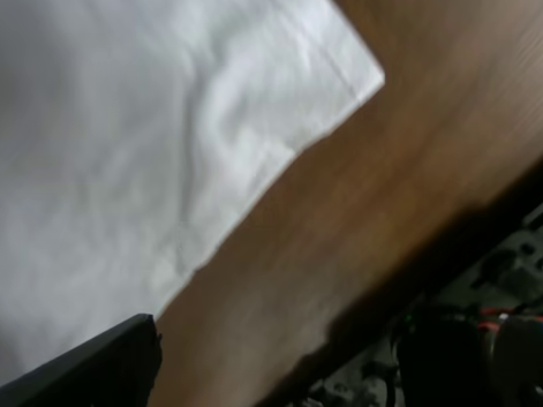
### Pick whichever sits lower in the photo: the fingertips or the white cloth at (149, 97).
The fingertips are lower in the photo.

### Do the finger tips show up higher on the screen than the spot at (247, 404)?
Yes.

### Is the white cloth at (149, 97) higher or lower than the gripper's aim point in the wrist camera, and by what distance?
Moving 1.3 in up aligns it.

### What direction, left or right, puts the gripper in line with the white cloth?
For the white cloth, it's left.

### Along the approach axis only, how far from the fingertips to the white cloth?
Still 5.9 in.

